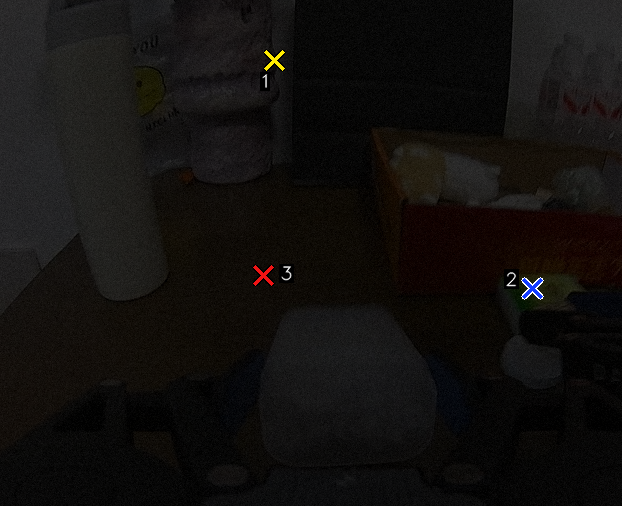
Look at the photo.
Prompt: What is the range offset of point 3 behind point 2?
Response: 6.9 cm.

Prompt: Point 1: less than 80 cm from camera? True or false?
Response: True.

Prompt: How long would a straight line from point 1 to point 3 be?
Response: 29.2 cm.

